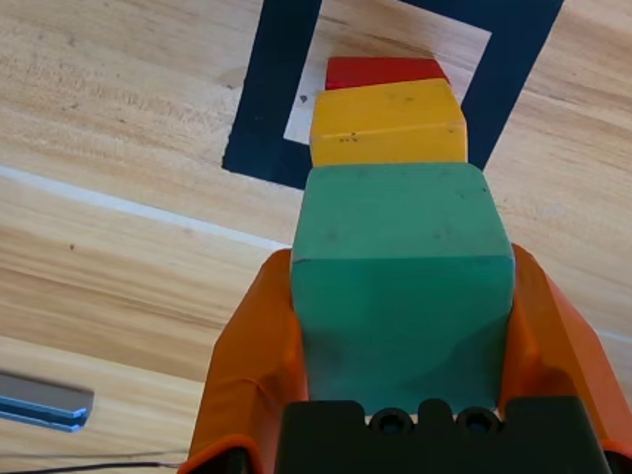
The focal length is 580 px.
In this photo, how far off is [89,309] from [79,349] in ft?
0.087

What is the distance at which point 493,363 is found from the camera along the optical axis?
0.386 ft

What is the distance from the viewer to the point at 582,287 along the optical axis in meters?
0.262

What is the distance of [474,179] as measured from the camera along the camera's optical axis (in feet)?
0.417

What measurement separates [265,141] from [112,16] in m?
0.070

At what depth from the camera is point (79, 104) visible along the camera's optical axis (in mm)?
230

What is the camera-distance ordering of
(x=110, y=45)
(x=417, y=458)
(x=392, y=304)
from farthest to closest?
(x=110, y=45), (x=392, y=304), (x=417, y=458)

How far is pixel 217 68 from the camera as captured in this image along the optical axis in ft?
0.725

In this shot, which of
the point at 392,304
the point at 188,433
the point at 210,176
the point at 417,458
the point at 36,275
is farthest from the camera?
the point at 188,433

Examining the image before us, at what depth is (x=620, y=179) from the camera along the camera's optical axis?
235 millimetres

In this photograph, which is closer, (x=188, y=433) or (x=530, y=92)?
(x=530, y=92)

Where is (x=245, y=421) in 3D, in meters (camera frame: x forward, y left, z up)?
(0.092, 0.011, -0.029)

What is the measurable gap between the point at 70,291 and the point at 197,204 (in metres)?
0.078

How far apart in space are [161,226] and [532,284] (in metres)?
0.179

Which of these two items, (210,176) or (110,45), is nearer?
(110,45)

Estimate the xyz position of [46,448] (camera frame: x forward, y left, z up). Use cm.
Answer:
(33.0, 14.8, -11.6)

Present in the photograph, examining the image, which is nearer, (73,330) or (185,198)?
(185,198)

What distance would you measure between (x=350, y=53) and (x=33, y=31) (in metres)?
0.116

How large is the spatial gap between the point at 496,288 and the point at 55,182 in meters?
0.201

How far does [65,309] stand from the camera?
28.1 cm

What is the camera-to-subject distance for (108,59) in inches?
8.71

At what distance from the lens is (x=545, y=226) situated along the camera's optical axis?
248 millimetres

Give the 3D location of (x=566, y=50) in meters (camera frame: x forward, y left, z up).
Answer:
(0.210, -0.094, 0.070)
